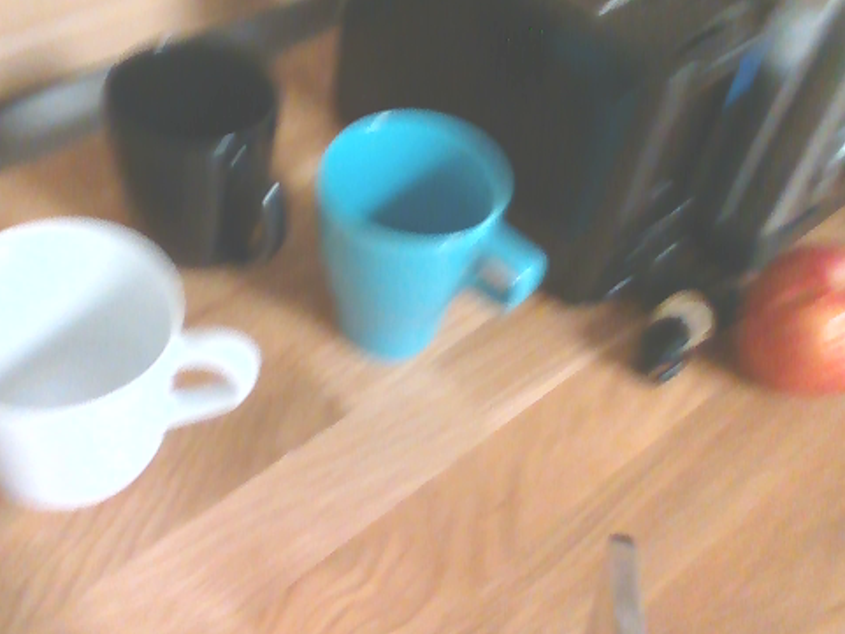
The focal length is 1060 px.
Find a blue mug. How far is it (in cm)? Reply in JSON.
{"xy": [415, 188], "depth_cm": 51.0}
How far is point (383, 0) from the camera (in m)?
0.569
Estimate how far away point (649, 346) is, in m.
0.527
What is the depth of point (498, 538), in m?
0.466
